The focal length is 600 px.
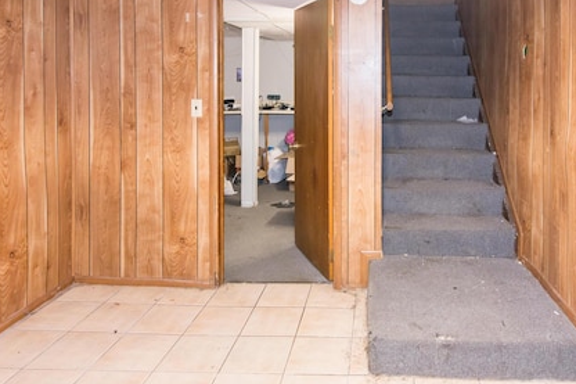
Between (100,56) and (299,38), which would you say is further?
(299,38)

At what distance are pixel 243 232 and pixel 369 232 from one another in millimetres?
1832

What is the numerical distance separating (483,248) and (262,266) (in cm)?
152

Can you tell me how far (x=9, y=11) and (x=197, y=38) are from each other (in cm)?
113

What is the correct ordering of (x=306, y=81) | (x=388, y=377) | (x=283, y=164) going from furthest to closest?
(x=283, y=164), (x=306, y=81), (x=388, y=377)

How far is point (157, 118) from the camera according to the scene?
3.74 m

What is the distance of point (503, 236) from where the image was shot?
3.80 m

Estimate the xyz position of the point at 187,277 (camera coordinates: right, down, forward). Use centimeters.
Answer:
(-65, 55, 385)

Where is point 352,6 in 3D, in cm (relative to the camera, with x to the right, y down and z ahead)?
(39, -115, 368)

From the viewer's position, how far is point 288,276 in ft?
13.6

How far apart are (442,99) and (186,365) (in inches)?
126

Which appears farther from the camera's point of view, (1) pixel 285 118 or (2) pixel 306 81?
(1) pixel 285 118

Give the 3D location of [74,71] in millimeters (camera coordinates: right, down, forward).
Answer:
(-1366, -769, 3711)

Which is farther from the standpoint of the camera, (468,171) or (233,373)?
(468,171)

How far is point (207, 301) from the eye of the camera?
11.9 feet

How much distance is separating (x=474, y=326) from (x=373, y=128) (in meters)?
1.41

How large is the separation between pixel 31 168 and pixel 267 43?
6158mm

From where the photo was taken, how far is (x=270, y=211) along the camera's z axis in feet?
20.7

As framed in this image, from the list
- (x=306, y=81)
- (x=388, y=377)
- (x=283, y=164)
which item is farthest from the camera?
(x=283, y=164)

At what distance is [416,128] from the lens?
4.67 metres

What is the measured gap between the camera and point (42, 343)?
2.96 m

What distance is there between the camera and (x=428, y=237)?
3.83m

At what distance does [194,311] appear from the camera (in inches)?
136
